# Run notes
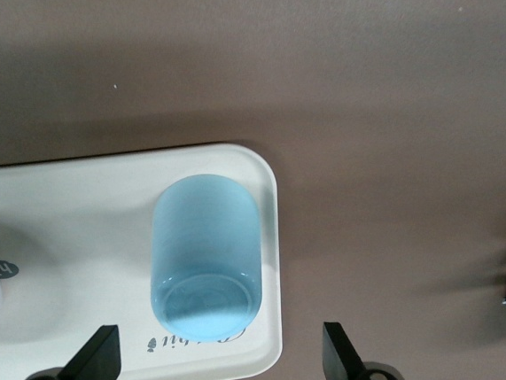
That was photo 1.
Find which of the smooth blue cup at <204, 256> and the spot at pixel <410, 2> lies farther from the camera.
The spot at pixel <410, 2>
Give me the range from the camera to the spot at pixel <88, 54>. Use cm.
19.1 cm
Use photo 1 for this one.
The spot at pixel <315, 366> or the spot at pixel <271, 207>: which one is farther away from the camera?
The spot at pixel <315, 366>
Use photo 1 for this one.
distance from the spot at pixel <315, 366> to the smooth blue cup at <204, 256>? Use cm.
23.4 cm
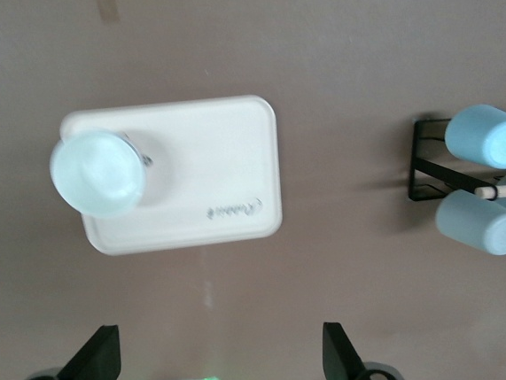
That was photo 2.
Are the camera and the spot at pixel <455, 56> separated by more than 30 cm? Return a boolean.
True
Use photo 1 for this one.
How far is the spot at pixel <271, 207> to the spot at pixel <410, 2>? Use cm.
15.1 cm
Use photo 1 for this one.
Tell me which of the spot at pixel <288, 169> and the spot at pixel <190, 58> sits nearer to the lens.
The spot at pixel <190, 58>
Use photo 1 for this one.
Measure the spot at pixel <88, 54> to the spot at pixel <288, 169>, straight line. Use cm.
14.0 cm
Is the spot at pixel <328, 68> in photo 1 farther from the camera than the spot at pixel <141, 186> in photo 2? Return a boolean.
False
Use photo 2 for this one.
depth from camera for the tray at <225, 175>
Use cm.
53.1 cm
